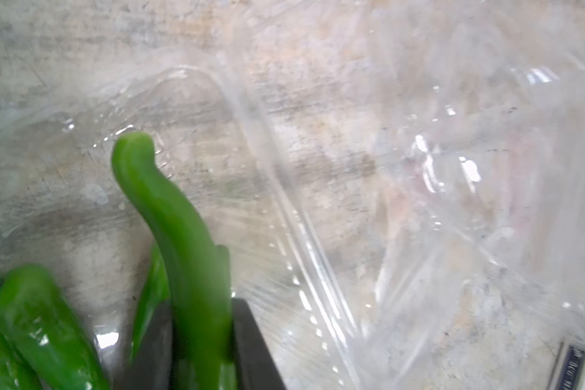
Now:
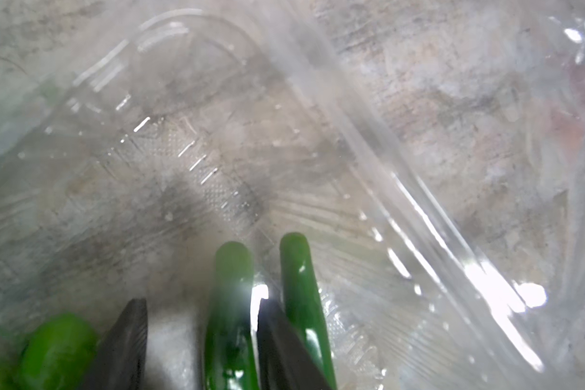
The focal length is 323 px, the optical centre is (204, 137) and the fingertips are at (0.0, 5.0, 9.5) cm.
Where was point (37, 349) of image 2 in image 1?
[9, 288]
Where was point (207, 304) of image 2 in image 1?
[138, 281]
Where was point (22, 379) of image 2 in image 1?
out of view
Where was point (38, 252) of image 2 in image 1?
[11, 214]
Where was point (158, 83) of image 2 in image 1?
[134, 105]
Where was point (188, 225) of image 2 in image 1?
[135, 216]
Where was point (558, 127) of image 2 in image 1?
[396, 197]
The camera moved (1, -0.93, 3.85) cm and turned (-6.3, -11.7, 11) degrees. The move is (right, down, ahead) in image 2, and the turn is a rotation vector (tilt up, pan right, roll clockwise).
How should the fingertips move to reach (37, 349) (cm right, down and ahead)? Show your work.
Match in image 1: (9, 288)
Lens distortion: small
Corrected for the turn = (9, 288) rotated by (6.3, 11.7, -11) degrees = (120, 260)
Parallax in y = 260 − 349 = -89 px
Pixels from centre = 260 − 137 = 123 px
Depth = (focal length × move down − pixels from centre × move ahead) / parallax = (323 × (-0.93) − 123 × 3.85) / (-89) = (-300.39 − 473.55) / (-89) = -773.94 / (-89) = 8.7 cm
Right of the camera ≈ -4.5 cm
Down from the camera ≈ 5.4 cm
Offset = (right, down, depth) − fingertips = (-4.5, 5.4, 8.7) − (0.0, 5.0, 9.5) = (-4.5, 0.4, -0.8) cm
Is that point where the fingertips would close? maybe
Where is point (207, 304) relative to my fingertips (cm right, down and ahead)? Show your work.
Match in image 1: (138, 281)
Lens distortion: small
Corrected for the turn = (138, 281) rotated by (6.3, 11.7, -11) degrees = (230, 242)
Parallax in y = 242 − 304 = -62 px
Pixels from centre = 242 − 137 = 105 px
Depth = (focal length × move down − pixels from centre × move ahead) / parallax = (323 × (-0.93) − 105 × 3.85) / (-62) = (-300.39 − 404.25) / (-62) = -704.64 / (-62) = 11.4 cm
Right of the camera ≈ 0.1 cm
Down from the camera ≈ 5.5 cm
Offset = (right, down, depth) − fingertips = (0.1, 5.5, 11.4) − (0.0, 5.0, 9.5) = (0.1, 0.5, 1.9) cm
Is that point where the fingertips would close? maybe
